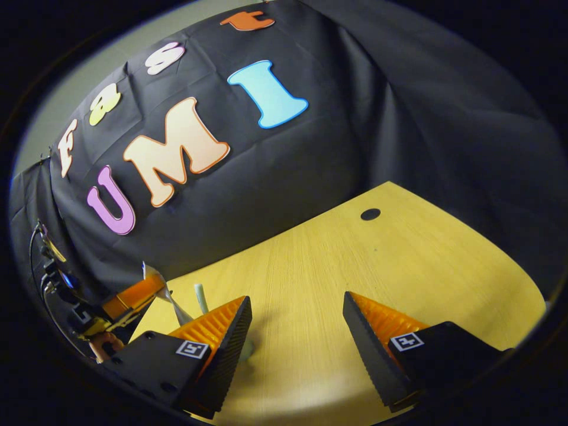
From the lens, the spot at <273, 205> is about 24 inches away.
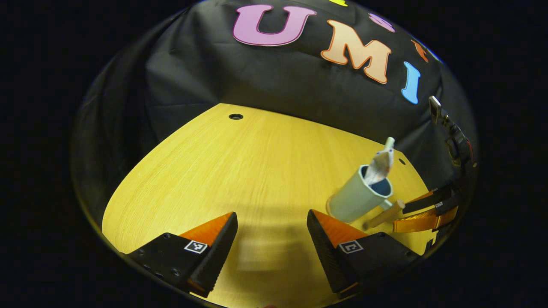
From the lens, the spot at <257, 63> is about 16 inches away.
